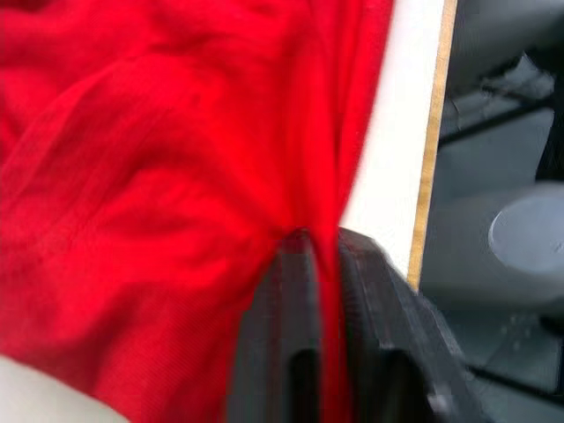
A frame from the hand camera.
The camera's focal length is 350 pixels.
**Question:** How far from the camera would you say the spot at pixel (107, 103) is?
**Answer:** 9 centimeters.

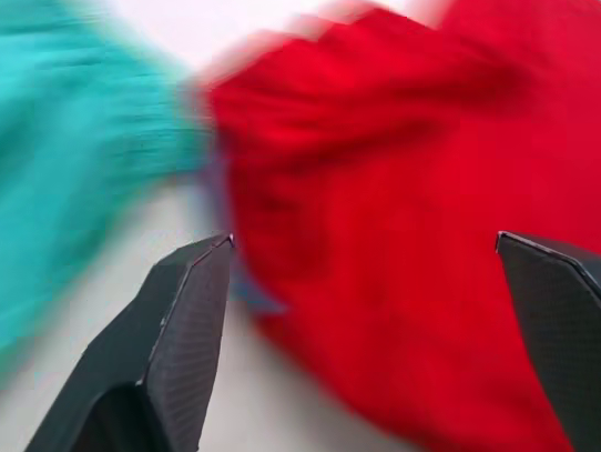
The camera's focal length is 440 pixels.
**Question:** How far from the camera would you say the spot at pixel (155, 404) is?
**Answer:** 6 centimeters.

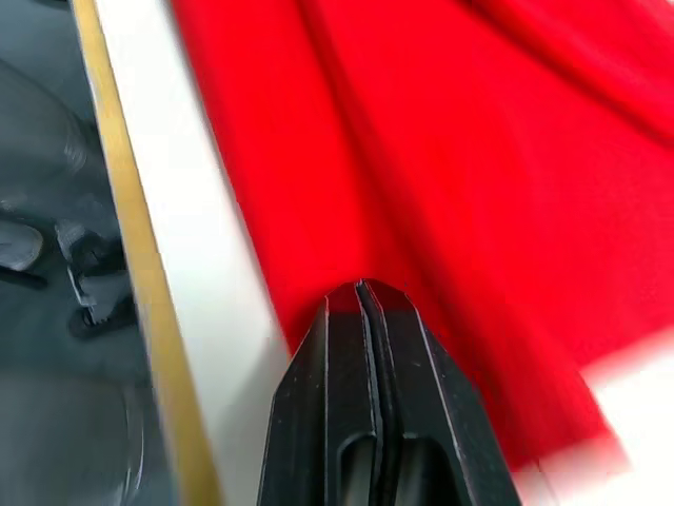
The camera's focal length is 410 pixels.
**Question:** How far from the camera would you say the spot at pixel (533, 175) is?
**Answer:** 10 centimeters.

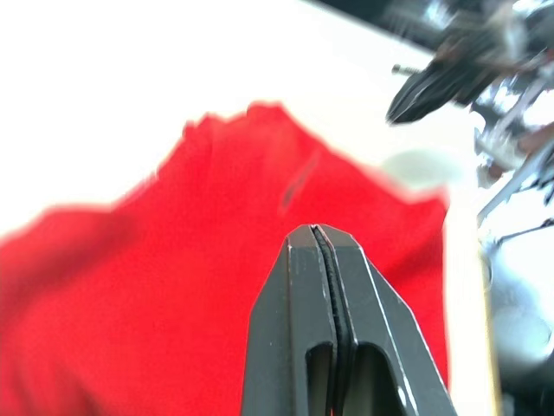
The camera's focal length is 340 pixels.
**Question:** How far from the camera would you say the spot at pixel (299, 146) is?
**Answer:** 27 centimeters.

